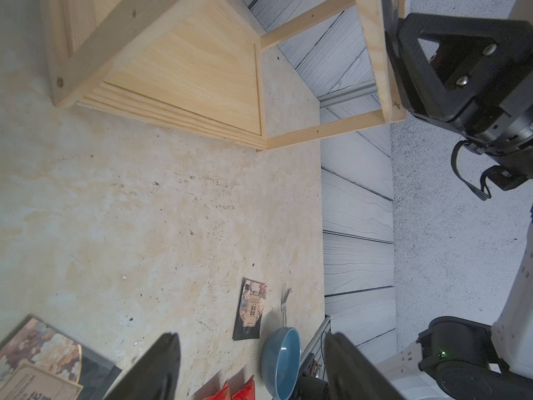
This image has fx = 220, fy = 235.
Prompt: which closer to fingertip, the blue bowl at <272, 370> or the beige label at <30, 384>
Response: beige label

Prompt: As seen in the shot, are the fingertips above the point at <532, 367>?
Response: yes

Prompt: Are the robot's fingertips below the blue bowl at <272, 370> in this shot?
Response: no

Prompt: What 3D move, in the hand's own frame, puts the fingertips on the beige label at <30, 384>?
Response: left by 152 mm / down by 83 mm / forward by 27 mm

